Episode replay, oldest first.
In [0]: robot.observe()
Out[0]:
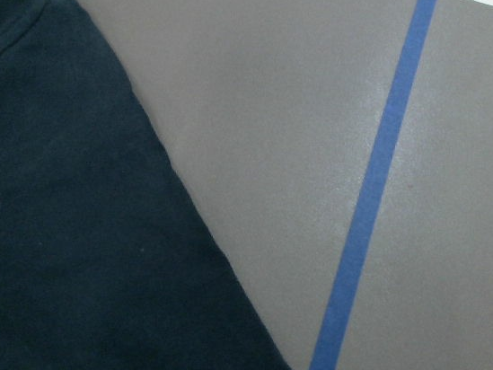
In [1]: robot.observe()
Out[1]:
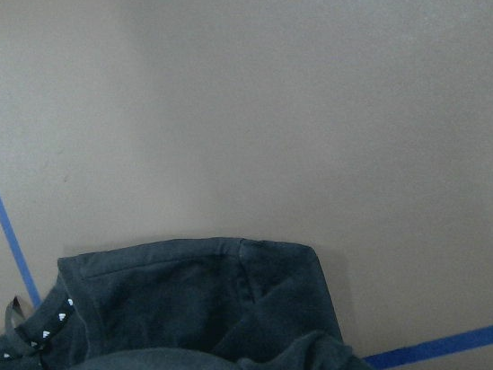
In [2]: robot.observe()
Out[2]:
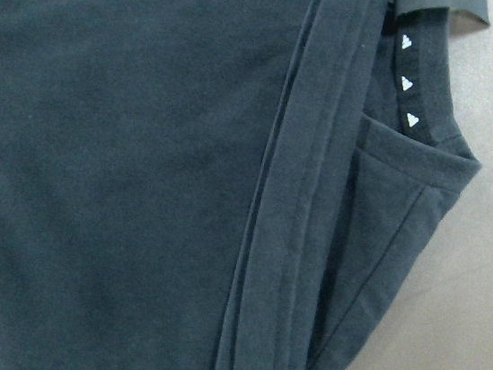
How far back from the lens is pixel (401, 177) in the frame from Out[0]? 19.5 centimetres
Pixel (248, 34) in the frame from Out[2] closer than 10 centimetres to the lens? no
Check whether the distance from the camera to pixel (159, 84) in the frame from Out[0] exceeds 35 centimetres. no
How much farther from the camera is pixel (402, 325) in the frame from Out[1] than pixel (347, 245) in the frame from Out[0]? 5.2 centimetres
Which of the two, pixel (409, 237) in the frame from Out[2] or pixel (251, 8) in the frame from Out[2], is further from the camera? pixel (251, 8) in the frame from Out[2]
